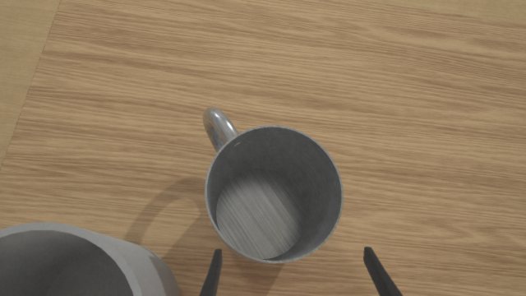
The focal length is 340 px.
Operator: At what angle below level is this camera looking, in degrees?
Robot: 70°
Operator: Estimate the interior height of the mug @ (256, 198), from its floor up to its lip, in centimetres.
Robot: 7.0 cm
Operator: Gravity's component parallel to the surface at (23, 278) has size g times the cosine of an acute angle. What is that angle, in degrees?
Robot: 0°
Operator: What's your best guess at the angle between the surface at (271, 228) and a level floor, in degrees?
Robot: 0°
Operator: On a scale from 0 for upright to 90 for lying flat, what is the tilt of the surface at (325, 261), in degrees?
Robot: 90°
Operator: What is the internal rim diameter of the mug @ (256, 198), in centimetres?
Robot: 6.8 cm
